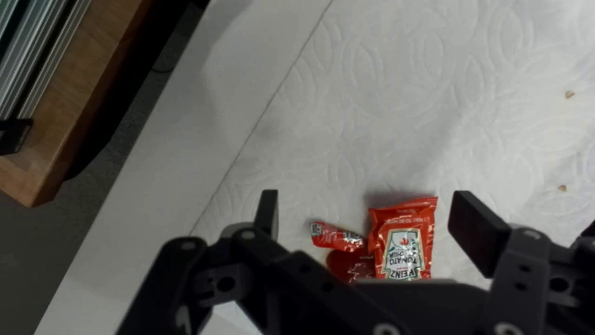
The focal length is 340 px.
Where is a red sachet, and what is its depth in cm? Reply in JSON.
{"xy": [401, 234], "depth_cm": 19.3}
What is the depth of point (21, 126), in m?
0.31
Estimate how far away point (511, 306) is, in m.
0.08
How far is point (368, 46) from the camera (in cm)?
17.9
